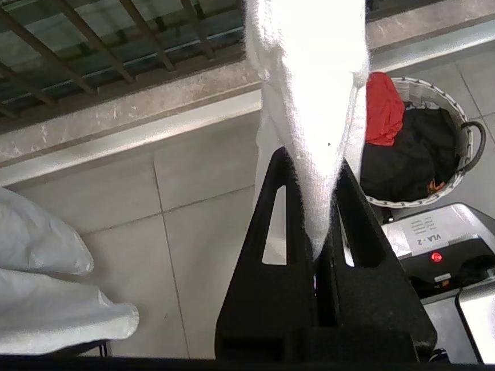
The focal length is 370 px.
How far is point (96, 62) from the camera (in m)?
1.059
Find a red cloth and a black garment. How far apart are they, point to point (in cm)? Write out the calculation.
Red cloth: at (383, 108), depth ~ 95.4 cm
Black garment: at (409, 154), depth ~ 95.9 cm
Gap in the image plane ~ 13.7 cm
Depth gap = 95.9 - 95.4 = 0.5 cm
Total distance = sqrt(gap in the image plane**2 + depth gap**2) = sqrt(13.7**2 + 0.5**2) = 13.7 cm
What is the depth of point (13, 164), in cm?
119.7
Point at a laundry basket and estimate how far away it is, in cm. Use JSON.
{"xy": [444, 130], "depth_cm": 95.1}
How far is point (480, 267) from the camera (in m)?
0.898
